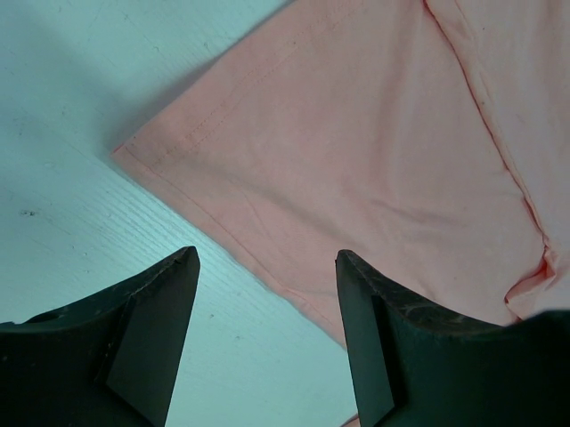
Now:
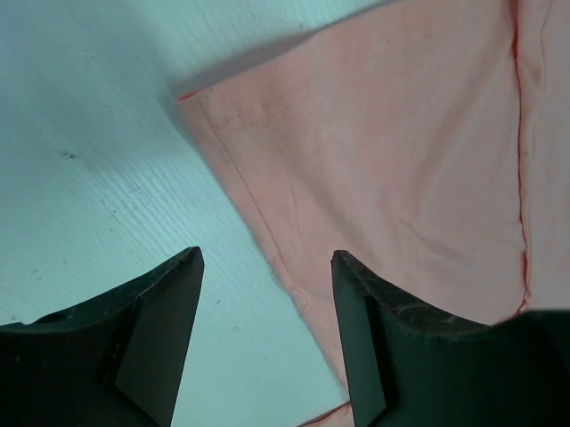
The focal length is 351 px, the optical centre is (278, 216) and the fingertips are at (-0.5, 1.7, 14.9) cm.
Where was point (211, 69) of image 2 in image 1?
[133, 117]
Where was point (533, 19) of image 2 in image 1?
out of view
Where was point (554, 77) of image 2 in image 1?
[481, 24]
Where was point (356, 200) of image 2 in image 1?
[317, 195]
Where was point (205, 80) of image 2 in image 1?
[130, 128]
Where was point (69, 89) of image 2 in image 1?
[11, 156]
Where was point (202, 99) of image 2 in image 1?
[129, 147]
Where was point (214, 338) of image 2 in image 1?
[219, 351]
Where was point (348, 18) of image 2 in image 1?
[246, 36]
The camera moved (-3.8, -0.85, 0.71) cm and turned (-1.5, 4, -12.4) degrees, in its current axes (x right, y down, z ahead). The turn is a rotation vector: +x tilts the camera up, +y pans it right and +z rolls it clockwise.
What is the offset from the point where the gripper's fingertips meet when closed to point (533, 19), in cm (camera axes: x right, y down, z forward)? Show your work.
Match in image 1: out of view, so can't triangulate
Depth ≈ 21.6 cm
Right of the camera ≈ 15.9 cm
Down from the camera ≈ -12.3 cm
Offset = (right, down, depth) − fingertips = (15.9, -12.3, 21.6) − (-0.5, 1.7, 14.9) = (16.4, -14.0, 6.7) cm
Would the fingertips close on that exact spot? no
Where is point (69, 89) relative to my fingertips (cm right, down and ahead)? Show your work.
Match in image 1: (11, 156)
Lens distortion: small
Corrected for the turn = (11, 156) rotated by (1.5, -4, 12.4) degrees = (-10, 80)
Parallax in x = -10 − 69 = -79 px
Pixels from centre = -10 − 278 = -288 px
Depth = (focal length × move right − pixels from centre × move ahead) ÷ parallax = (351 × (-3.8) − (-288) × 0.71) ÷ (-79) = (-1333.8 − (-204.48)) ÷ (-79) = -1129.32 ÷ (-79) = 14.3 cm
Right of the camera ≈ -8.7 cm
Down from the camera ≈ -5.3 cm
Offset = (right, down, depth) − fingertips = (-8.7, -5.3, 14.3) − (-0.5, 1.7, 14.9) = (-8.2, -7.0, -0.6) cm
Would the fingertips close on that exact spot? no
